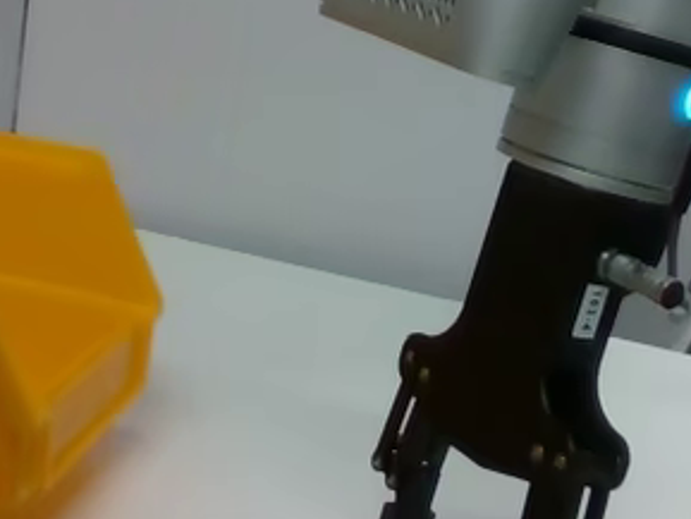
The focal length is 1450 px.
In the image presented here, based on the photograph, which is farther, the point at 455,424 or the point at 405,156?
the point at 405,156

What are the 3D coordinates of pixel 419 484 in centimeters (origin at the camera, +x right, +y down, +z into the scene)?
(2.4, 7.4, 49.3)

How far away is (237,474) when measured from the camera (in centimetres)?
60.4

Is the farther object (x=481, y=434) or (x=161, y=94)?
(x=161, y=94)

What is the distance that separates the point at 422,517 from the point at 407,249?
425mm

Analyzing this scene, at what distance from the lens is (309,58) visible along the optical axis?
0.892 m

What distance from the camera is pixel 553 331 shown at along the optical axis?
1.460 ft

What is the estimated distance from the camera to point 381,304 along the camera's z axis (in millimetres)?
849

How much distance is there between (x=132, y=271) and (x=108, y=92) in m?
0.347

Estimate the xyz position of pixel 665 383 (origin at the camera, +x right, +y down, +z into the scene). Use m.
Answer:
(0.168, 0.065, 0.792)

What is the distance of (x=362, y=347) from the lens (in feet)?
2.534

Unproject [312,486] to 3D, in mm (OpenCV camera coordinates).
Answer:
(-14, 93, 605)

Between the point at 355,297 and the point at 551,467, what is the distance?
16.15 inches

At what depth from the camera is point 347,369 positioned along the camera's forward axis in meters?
0.738

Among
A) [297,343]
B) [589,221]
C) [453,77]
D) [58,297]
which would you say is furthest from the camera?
[453,77]

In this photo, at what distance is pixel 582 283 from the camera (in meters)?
0.440

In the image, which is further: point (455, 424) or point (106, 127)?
point (106, 127)

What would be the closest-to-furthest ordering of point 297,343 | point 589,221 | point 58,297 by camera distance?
point 589,221, point 58,297, point 297,343

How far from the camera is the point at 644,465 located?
26.89 inches

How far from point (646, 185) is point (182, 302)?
41.4 centimetres

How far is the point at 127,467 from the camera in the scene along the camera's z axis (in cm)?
59.5

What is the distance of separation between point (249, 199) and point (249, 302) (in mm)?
122

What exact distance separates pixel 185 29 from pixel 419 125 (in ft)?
0.518
